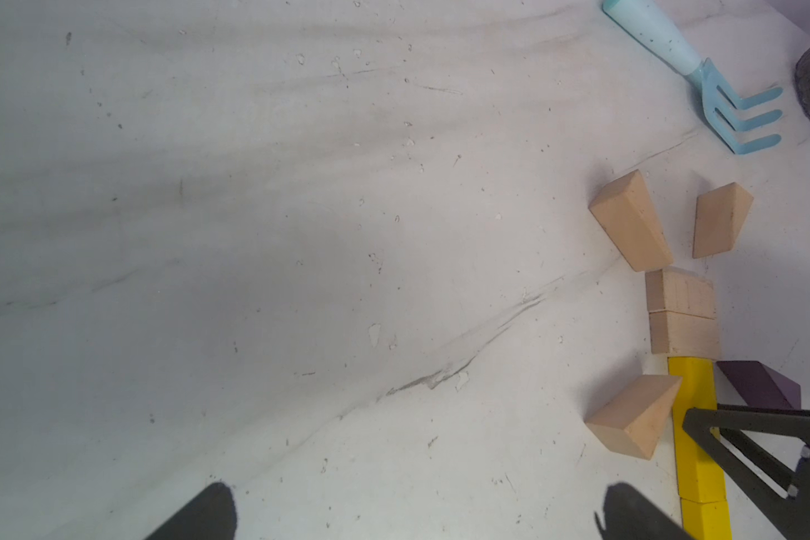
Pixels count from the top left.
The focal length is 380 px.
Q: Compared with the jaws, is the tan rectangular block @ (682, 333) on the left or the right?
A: right
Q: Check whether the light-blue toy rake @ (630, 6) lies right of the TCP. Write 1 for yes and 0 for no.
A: 1
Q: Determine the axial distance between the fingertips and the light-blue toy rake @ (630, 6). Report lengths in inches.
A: 12.1
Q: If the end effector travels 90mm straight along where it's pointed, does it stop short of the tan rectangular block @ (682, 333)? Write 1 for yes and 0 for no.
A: 1
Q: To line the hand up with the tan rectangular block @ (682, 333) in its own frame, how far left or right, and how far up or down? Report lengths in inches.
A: 7.5 to the right, then 2.4 down
